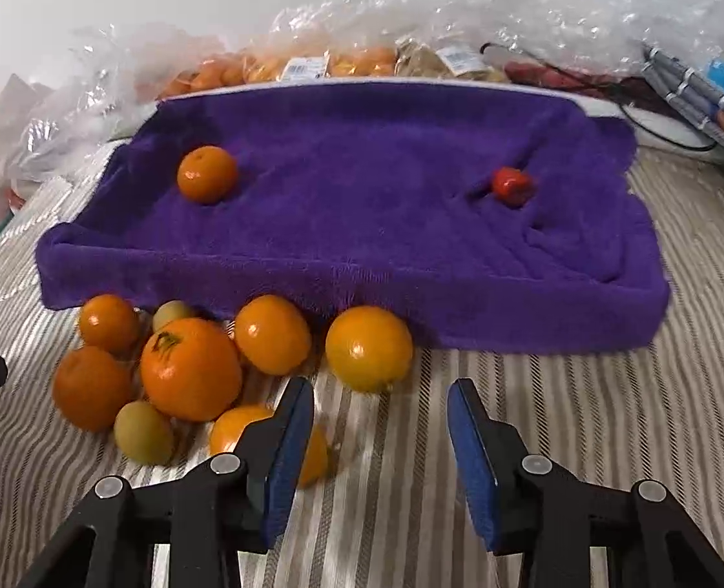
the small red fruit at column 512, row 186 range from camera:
20.5 cm.
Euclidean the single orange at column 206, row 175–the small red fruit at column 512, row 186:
18.5 cm.
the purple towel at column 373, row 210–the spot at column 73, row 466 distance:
21.1 cm.
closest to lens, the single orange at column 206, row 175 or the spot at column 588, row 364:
The spot at column 588, row 364.
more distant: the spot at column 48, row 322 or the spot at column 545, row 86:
The spot at column 545, row 86.
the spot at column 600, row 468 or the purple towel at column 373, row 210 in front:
The spot at column 600, row 468.
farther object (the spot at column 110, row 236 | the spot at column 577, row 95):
The spot at column 577, row 95.
